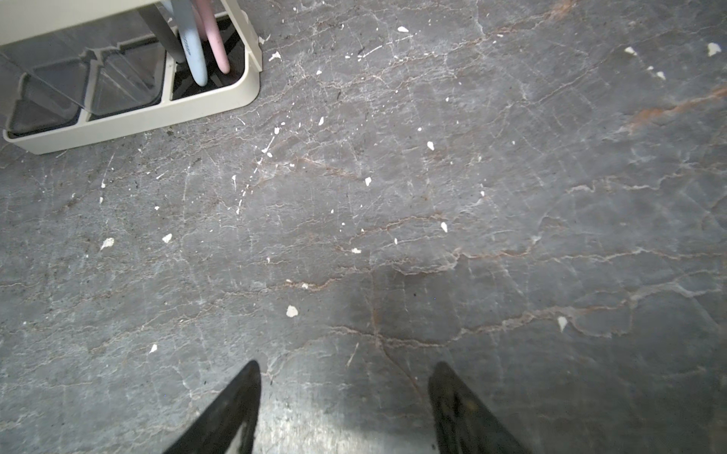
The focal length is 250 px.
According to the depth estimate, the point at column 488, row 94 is 18 cm from the camera.
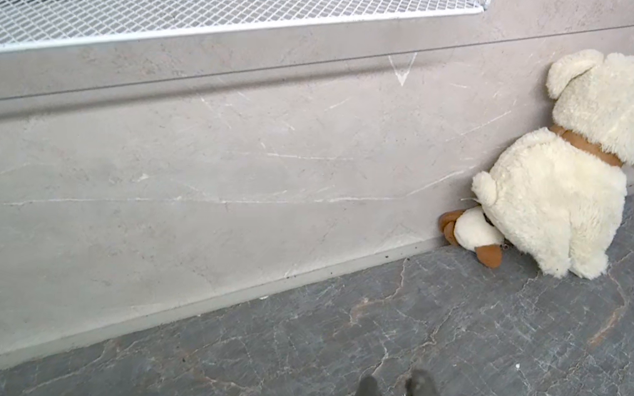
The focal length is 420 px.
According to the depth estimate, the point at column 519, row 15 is 41 cm from the camera.
